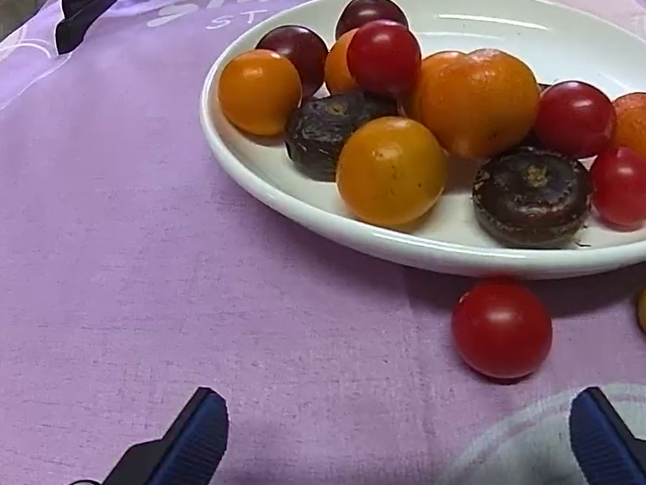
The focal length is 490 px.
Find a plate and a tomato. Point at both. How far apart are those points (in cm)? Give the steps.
Plate: pixel (564, 29), depth: about 27.7 cm
Tomato: pixel (501, 329), depth: about 13.2 cm
Offset in the image plane: about 18.8 cm
Depth offset = 27.7 - 13.2 = 14.5 cm
Distance = sqrt(offset in the image plane^2 + depth offset^2) = sqrt(18.8^2 + 14.5^2) = 23.7 cm
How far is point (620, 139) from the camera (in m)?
0.177
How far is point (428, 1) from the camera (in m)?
0.288
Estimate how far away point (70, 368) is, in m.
0.141
